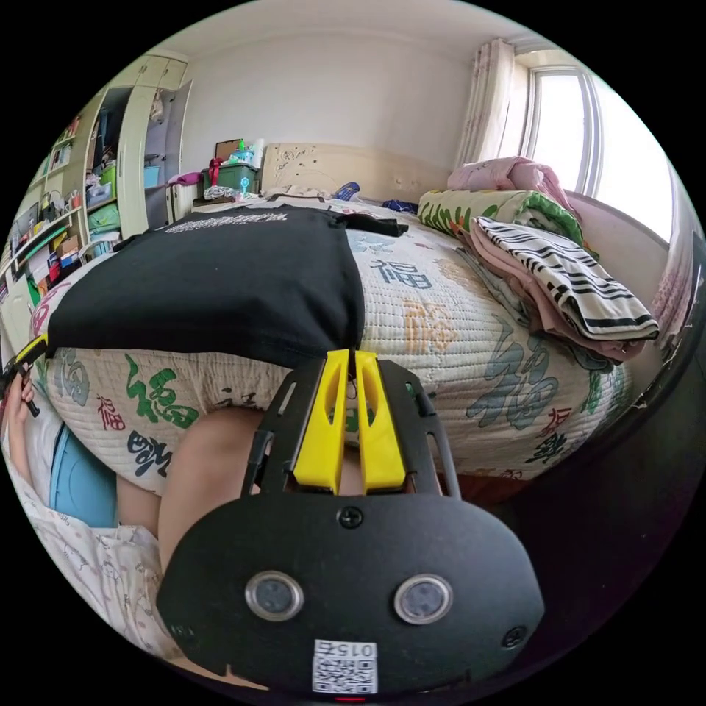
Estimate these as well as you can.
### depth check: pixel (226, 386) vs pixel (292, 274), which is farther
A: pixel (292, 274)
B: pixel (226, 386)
A: pixel (292, 274)

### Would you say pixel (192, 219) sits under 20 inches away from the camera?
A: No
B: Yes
A: No

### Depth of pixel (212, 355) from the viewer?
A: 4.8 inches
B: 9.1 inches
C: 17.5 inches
B: 9.1 inches

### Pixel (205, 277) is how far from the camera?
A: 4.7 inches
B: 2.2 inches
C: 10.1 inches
C: 10.1 inches

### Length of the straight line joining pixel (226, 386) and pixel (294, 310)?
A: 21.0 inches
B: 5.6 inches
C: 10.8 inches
B: 5.6 inches

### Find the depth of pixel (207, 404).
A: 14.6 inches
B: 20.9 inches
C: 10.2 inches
C: 10.2 inches

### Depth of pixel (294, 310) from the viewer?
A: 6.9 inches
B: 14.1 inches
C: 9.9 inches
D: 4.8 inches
C: 9.9 inches

